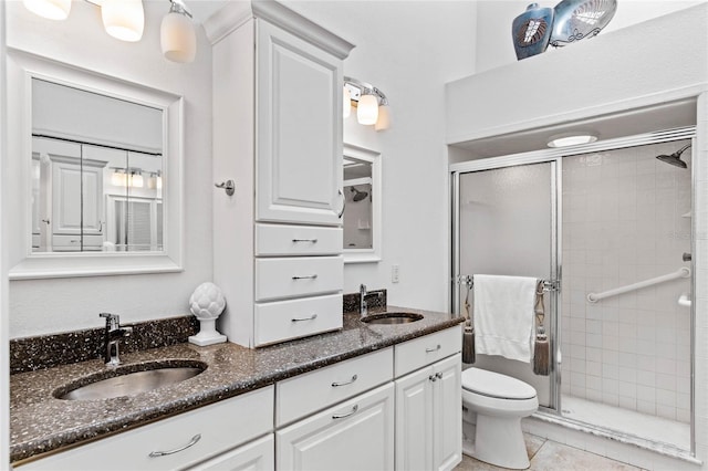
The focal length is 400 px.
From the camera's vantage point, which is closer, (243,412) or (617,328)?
(243,412)

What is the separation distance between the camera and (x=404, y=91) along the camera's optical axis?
8.77 feet

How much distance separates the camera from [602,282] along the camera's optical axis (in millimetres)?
2809

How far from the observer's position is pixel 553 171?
8.66 ft

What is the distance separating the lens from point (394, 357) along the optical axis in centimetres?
166

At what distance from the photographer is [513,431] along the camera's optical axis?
2.29m

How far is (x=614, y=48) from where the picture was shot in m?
2.35

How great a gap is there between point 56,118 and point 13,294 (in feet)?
1.83

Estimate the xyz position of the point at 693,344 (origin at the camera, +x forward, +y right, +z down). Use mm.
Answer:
(2076, 1776, 571)

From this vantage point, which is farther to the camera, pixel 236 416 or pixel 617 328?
pixel 617 328

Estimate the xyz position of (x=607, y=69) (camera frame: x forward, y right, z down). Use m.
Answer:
(2.37, 1.52, -0.99)

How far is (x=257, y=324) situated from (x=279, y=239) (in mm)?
328

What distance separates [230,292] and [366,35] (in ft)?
5.83

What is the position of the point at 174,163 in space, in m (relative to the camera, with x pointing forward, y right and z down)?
(1.53, -0.69, -0.28)

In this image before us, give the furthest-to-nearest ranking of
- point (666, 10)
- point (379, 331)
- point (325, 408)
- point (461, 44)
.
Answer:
1. point (461, 44)
2. point (666, 10)
3. point (379, 331)
4. point (325, 408)

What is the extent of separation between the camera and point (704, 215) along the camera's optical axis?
204 cm

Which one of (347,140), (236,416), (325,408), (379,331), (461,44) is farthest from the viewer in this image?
(461,44)

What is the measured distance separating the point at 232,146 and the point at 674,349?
295 cm

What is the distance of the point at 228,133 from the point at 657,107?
2.31 meters

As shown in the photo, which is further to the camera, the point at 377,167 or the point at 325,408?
the point at 377,167

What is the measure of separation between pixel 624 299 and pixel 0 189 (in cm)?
328

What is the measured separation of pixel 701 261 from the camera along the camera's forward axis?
203 centimetres

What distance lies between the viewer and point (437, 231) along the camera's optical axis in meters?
2.96
